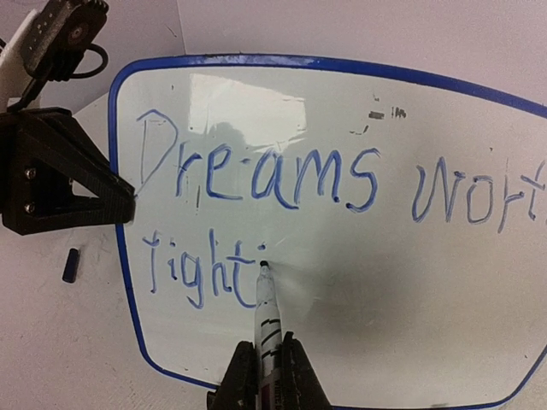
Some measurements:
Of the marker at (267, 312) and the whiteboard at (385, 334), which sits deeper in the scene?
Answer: Checking the marker at (267, 312) against the whiteboard at (385, 334), the farther from the camera turns out to be the whiteboard.
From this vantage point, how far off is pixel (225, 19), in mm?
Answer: Pixel (225, 19) sits 590 mm from the camera.
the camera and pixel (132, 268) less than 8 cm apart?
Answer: No.
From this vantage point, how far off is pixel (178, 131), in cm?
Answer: The distance from the camera to pixel (178, 131) is 13.0 cm.
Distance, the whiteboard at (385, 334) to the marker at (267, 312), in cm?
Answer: From the whiteboard at (385, 334) to the marker at (267, 312) it is 8.0 cm.
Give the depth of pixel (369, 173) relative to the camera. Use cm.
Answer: Seen from the camera, pixel (369, 173) lies at a depth of 12.0 cm.
